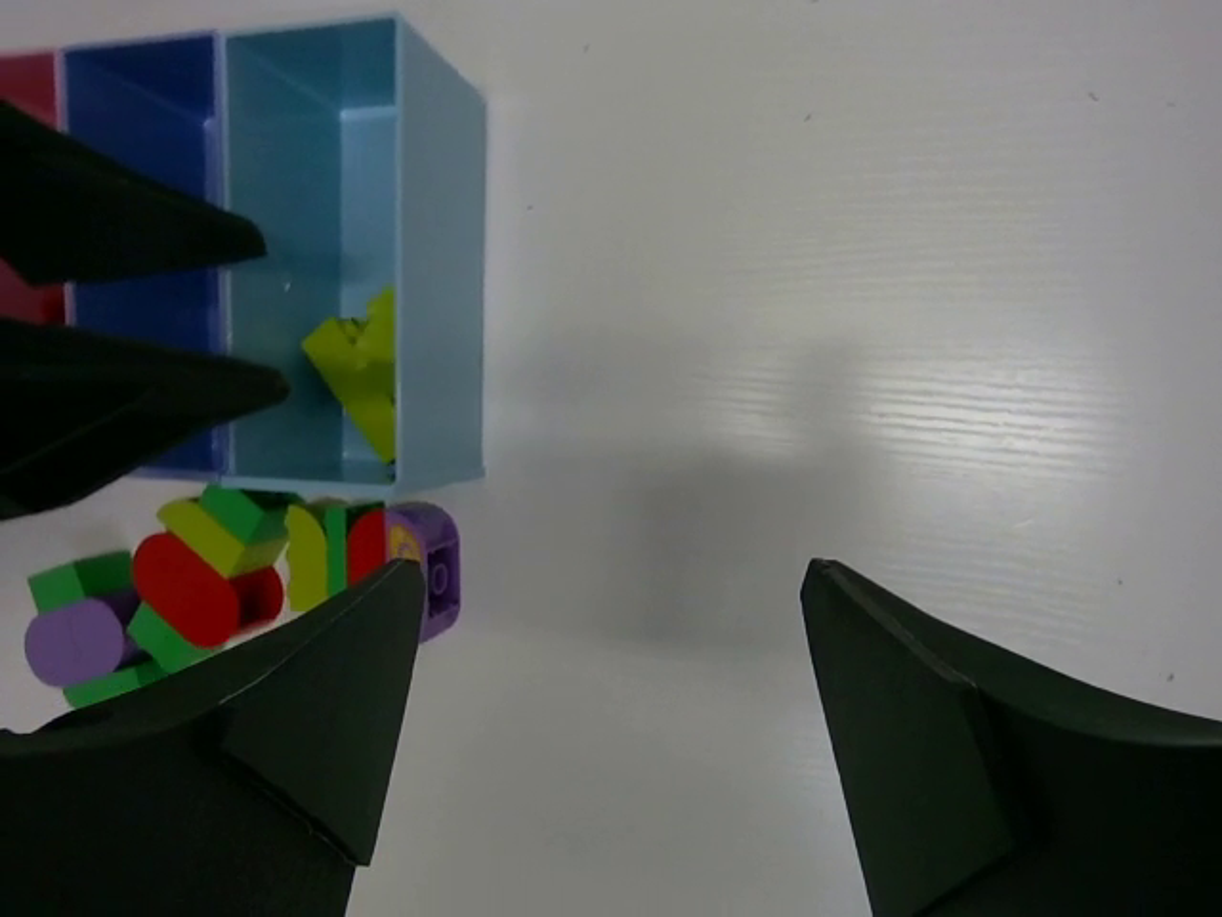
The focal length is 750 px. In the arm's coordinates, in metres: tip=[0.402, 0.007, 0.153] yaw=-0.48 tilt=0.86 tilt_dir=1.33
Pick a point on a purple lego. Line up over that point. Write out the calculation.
Purple lego: pixel (422, 533)
Spot straight below the gripper: (721, 510)
Offset right in the picture ≈ -0.121 m
Offset up in the picture ≈ -0.010 m
Picture right, in the arm's axes = (cos(yaw), sin(yaw)) = (cos(-0.48), sin(-0.48)) = (0.887, -0.462)
Picture up, in the arm's axes = (-sin(yaw), cos(yaw)) = (0.462, 0.887)
Move = offset right × picture right + offset up × picture up = -0.121 × (0.887, -0.462) + (-0.010) × (0.462, 0.887) = (-0.112, 0.047) m
Target = tip + move = (0.402, 0.007) + (-0.112, 0.047) = (0.290, 0.054) m
Distance to move = √((-0.112)² + 0.047²) = 0.121 m
Lined up before the move (within 0.02 m)? 0.121 ≥ 0.02, so no
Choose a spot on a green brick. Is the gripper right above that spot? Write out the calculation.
Green brick: pixel (104, 574)
Spot straight below the gripper: (721, 510)
Offset right in the picture ≈ -0.305 m
Offset up in the picture ≈ -0.036 m
Picture right, in the arm's axes = (cos(yaw), sin(yaw)) = (cos(-0.48), sin(-0.48)) = (0.887, -0.462)
Picture up, in the arm's axes = (-sin(yaw), cos(yaw)) = (0.462, 0.887)
Move = offset right × picture right + offset up × picture up = -0.305 × (0.887, -0.462) + (-0.036) × (0.462, 0.887) = (-0.287, 0.109) m
Target = tip + move = (0.402, 0.007) + (-0.287, 0.109) = (0.115, 0.116) m
Distance to move = √((-0.287)² + 0.109²) = 0.307 m
Lined up (within 0.02 m)? 0.307 ≥ 0.02, so no
